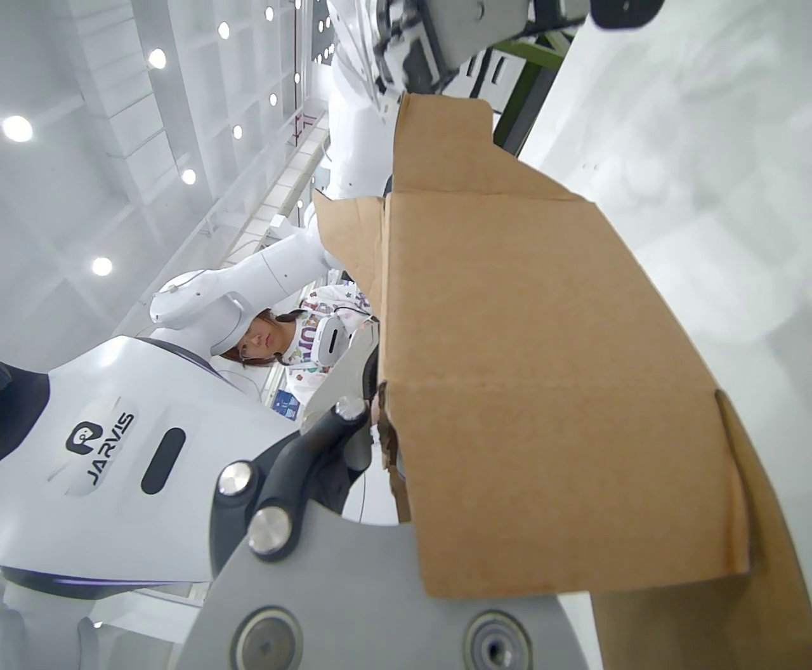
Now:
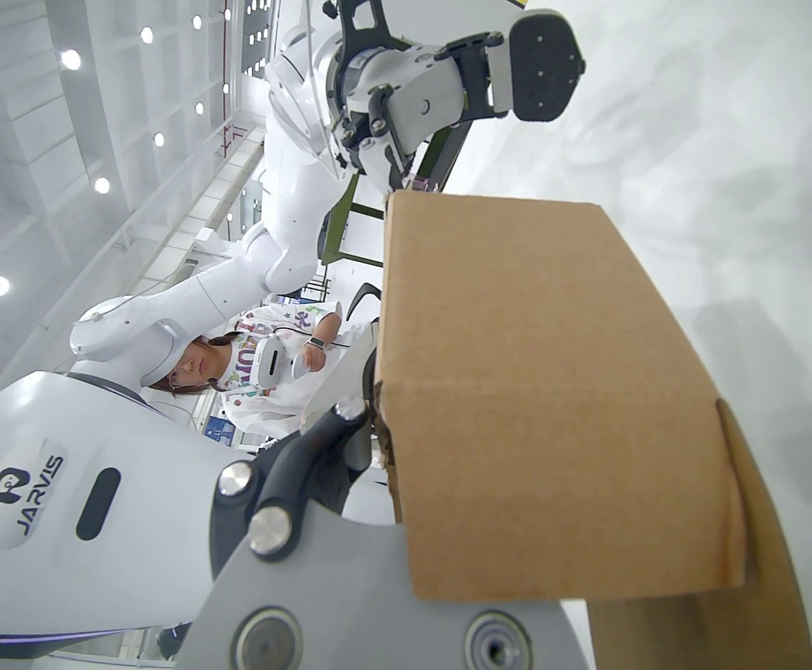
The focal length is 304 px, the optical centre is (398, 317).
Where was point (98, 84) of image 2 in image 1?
[182, 80]
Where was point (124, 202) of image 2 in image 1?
[208, 191]
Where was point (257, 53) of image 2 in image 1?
[326, 40]
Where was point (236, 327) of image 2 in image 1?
[300, 305]
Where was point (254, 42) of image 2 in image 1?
[323, 29]
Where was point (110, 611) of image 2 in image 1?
[166, 563]
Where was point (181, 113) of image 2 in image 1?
[256, 105]
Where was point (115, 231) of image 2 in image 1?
[201, 219]
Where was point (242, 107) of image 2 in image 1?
[311, 95]
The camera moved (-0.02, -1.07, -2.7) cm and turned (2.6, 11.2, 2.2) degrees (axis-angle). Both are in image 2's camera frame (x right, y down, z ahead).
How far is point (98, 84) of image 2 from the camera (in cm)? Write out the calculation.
In image 1: (182, 80)
Lens distortion: too large to triangulate
Estimated depth ≈ 336.5 cm
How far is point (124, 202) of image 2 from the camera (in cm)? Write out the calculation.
In image 1: (208, 191)
Lens distortion: too large to triangulate
Estimated depth ≈ 433.2 cm
